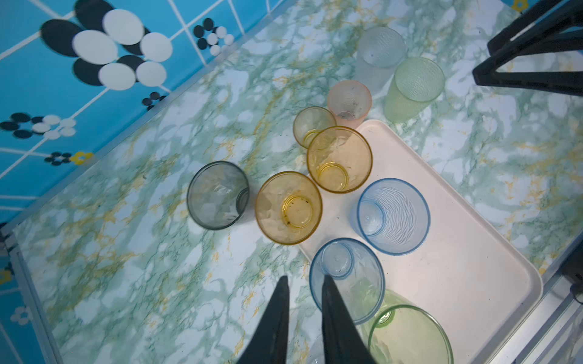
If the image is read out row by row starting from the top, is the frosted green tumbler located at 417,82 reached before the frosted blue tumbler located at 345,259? yes
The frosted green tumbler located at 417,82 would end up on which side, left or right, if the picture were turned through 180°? left
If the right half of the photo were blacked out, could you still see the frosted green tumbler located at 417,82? no
